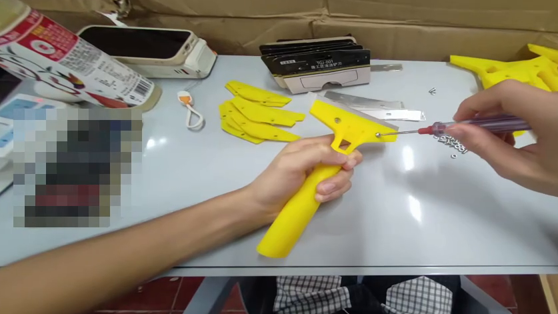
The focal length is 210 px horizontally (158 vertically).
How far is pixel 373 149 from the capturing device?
245 millimetres

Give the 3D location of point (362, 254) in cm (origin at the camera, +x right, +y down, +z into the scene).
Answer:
(8.0, 13.4, 20.3)

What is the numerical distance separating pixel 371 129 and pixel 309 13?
0.813 ft

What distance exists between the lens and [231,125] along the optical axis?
0.33 metres

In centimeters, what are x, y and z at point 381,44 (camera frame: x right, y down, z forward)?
(14.8, -22.9, 30.1)

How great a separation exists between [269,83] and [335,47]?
0.422ft

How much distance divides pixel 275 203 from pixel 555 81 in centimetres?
40.5

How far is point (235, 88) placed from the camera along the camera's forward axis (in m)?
0.36

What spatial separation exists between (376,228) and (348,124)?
0.488ft

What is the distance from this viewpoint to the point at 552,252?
0.418 ft

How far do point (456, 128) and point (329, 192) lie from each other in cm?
12.1

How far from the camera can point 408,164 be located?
22.4cm

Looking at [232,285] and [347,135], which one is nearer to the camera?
[347,135]

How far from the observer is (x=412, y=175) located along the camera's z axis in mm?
217

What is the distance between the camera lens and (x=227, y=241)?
0.24 meters

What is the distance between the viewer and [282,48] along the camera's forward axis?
0.27 metres

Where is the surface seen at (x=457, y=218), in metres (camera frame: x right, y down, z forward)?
(0.185, 0.090, 0.179)

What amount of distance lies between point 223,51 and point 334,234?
0.40m

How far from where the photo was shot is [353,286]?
1.397 ft
